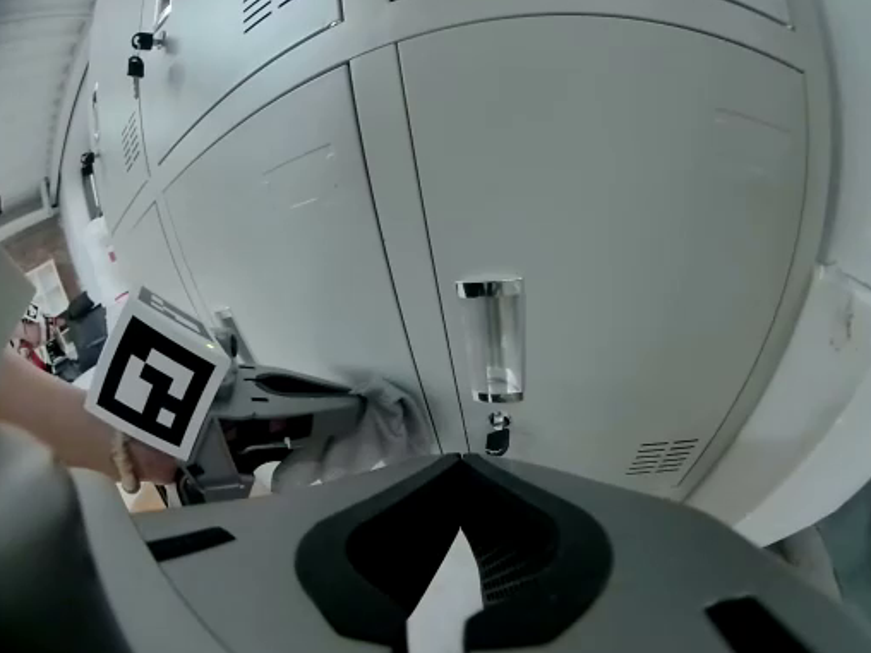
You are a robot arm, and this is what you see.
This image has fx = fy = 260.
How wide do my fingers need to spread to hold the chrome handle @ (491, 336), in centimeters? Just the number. 4.2
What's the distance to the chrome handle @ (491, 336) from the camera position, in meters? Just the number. 0.185
